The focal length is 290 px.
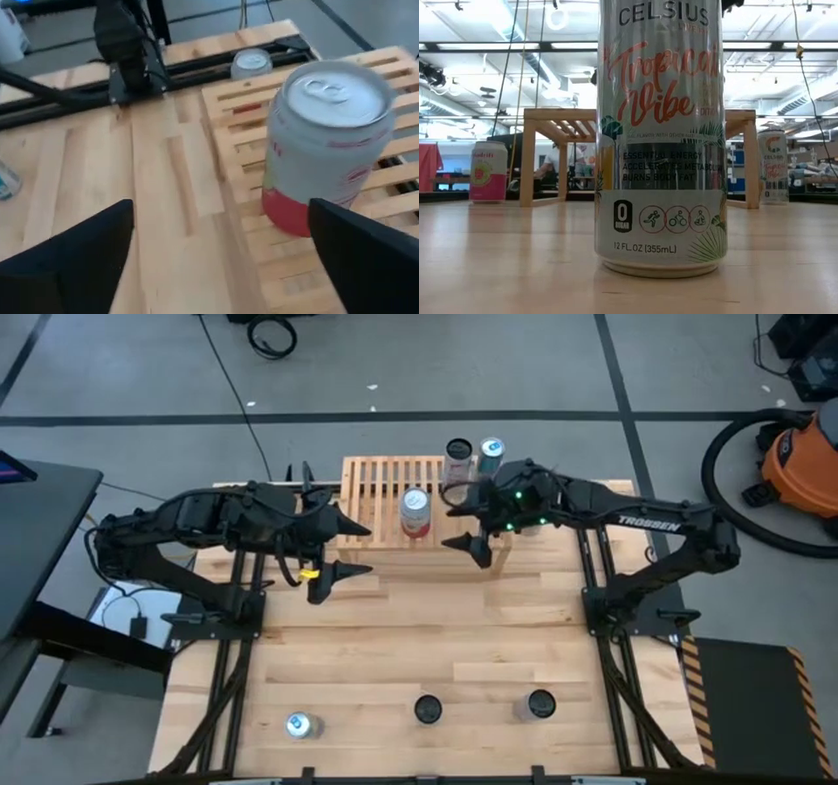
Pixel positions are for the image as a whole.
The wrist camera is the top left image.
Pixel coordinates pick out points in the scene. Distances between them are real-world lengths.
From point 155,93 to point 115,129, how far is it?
11.3 centimetres

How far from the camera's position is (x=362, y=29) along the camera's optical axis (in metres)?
2.24

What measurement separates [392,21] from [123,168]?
2583 mm

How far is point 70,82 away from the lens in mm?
691

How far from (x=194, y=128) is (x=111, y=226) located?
0.48 m

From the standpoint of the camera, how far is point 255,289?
0.37 meters

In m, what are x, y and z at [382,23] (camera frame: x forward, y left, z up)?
(2.258, -1.326, 1.025)

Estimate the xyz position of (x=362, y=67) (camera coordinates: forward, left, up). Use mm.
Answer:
(170, -88, 52)

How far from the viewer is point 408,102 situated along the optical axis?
0.31 meters

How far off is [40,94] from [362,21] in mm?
2505

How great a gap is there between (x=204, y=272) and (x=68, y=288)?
0.35m

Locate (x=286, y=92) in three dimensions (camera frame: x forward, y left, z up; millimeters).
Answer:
(165, -43, 37)

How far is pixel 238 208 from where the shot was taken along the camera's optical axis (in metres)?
0.26

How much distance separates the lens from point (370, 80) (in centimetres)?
16.4

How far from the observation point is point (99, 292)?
0.248 ft

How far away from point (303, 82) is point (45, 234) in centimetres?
44.8

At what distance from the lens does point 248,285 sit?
37.4cm

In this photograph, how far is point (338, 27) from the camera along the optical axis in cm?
229.4

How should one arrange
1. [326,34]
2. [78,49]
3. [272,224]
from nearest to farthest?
[272,224] < [326,34] < [78,49]

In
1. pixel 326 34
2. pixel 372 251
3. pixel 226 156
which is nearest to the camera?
pixel 372 251

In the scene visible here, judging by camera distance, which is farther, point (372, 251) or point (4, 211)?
point (4, 211)

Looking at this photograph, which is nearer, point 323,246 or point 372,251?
point 372,251

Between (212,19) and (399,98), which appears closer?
(399,98)
